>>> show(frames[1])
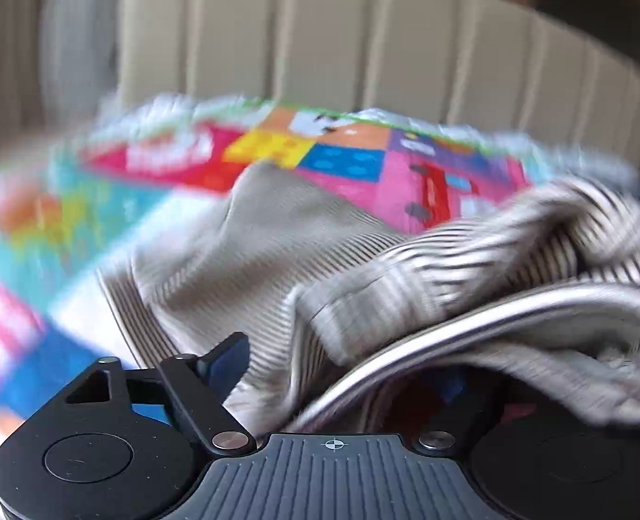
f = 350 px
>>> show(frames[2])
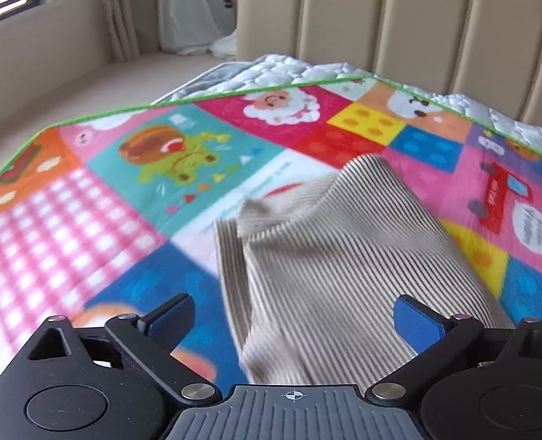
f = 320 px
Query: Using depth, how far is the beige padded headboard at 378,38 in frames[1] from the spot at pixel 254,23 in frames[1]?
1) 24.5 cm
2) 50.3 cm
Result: 1) 24.5 cm
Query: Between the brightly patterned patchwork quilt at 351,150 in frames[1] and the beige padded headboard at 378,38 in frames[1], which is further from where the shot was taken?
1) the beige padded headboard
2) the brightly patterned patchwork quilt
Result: 1) the beige padded headboard
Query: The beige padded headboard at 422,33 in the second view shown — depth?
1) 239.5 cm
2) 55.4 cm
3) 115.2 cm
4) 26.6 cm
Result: 2) 55.4 cm
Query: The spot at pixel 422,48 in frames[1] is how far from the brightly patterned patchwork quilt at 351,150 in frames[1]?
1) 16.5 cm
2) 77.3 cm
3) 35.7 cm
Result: 3) 35.7 cm
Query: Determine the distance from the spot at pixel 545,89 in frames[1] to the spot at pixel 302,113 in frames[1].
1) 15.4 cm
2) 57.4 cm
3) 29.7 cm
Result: 2) 57.4 cm
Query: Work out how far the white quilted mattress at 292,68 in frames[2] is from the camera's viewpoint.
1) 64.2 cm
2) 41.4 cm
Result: 1) 64.2 cm
